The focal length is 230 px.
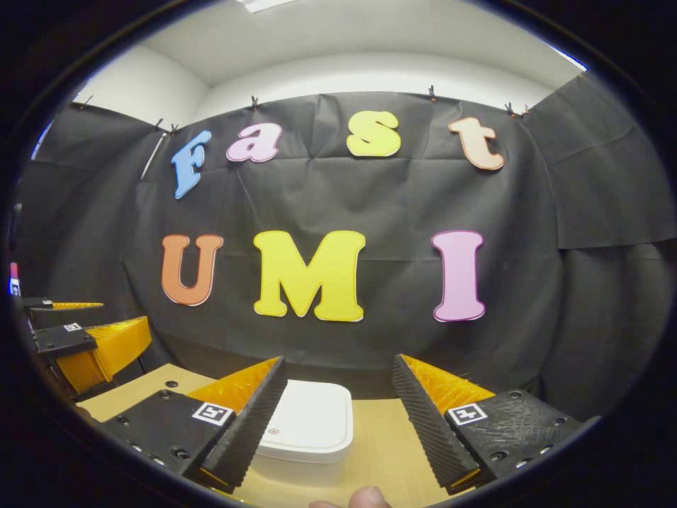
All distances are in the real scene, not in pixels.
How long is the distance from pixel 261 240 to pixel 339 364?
509 millimetres

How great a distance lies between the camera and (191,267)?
718 mm

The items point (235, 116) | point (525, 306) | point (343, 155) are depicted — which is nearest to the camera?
point (525, 306)

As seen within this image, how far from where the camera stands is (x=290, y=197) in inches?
28.41

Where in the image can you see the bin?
[306,430]

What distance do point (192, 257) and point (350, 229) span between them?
1.971ft

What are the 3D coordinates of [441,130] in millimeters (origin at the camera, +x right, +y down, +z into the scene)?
(388, -541, 669)

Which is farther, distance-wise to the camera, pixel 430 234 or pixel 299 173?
pixel 299 173

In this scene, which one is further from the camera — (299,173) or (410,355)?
(299,173)

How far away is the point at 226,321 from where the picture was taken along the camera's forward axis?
668 mm

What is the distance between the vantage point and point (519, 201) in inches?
21.89

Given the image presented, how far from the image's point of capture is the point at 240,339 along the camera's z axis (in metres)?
0.655

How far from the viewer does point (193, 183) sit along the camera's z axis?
2.579 ft

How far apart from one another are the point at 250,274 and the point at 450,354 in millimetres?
707

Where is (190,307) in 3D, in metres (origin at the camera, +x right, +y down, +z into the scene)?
(-0.554, 0.223, 0.685)

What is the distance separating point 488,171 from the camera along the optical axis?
597mm

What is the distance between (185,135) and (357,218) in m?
1.070

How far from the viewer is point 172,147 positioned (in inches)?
31.64
